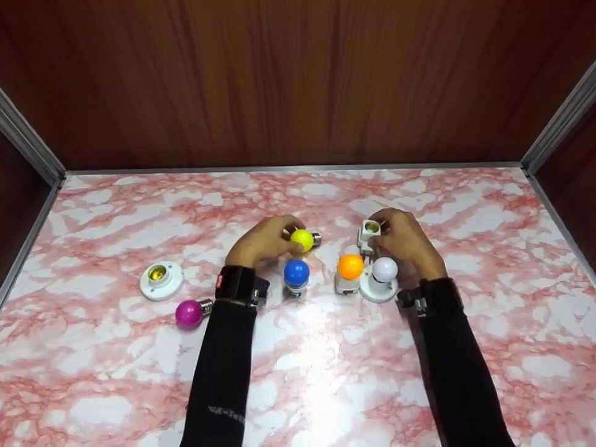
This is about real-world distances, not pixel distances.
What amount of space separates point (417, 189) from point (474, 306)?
11.70 inches

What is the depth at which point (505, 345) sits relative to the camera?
0.550 m

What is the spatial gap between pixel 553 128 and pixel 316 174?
587 mm

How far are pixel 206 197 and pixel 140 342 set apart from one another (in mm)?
321

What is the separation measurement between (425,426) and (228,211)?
53.5 centimetres

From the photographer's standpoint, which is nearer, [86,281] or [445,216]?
[86,281]

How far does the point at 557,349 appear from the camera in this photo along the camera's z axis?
0.545 meters

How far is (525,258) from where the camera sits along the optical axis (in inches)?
25.75

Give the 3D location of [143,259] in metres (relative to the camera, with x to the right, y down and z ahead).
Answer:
(-0.297, 0.070, 0.651)

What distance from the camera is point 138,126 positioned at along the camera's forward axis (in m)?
0.731

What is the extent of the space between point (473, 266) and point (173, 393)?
23.21 inches

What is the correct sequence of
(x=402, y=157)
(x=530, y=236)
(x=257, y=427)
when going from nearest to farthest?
(x=257, y=427) < (x=530, y=236) < (x=402, y=157)

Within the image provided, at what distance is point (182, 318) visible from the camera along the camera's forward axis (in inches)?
21.76

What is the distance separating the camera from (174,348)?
552 millimetres

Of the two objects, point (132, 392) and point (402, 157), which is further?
point (402, 157)

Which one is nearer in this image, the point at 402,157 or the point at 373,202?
the point at 373,202

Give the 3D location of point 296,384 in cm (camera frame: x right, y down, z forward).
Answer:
(-0.2, 25.4, 51.7)

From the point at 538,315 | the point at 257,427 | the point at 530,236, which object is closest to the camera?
the point at 257,427

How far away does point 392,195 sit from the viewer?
75.1 cm

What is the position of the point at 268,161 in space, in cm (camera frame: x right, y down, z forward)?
(-7.3, -15.6, 82.2)

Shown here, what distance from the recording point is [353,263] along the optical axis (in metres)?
0.556

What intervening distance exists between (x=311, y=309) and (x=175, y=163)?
0.498 meters

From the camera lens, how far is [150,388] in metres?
0.516
